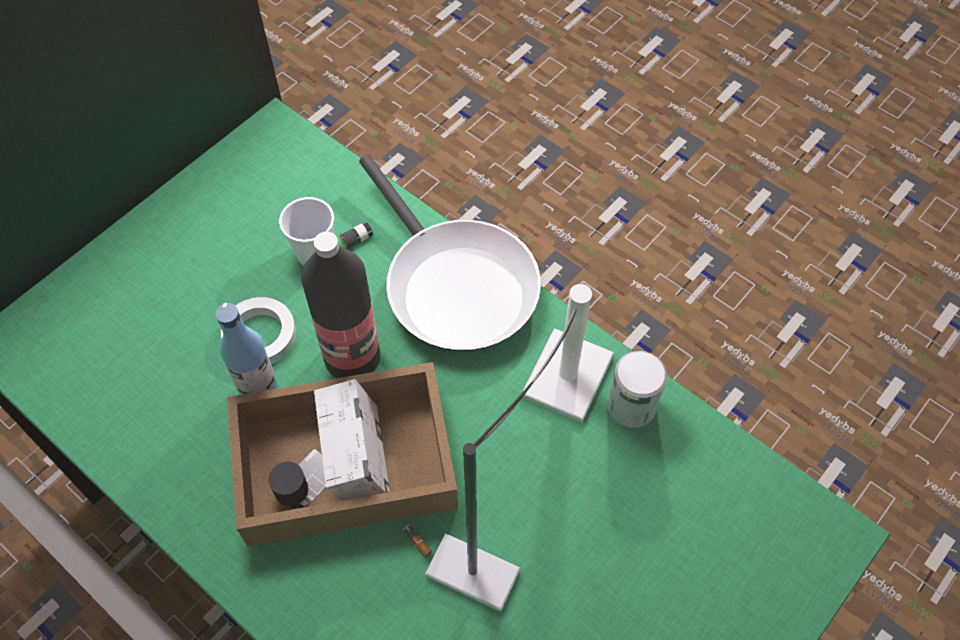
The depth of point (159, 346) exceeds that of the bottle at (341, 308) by 22 cm.
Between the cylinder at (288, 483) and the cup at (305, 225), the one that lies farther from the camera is the cup.
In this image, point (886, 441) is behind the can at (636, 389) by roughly 82 cm.
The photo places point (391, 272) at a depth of 161 cm.
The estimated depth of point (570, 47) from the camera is 285 cm.
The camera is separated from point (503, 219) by 255 cm.
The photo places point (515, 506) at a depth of 146 cm.
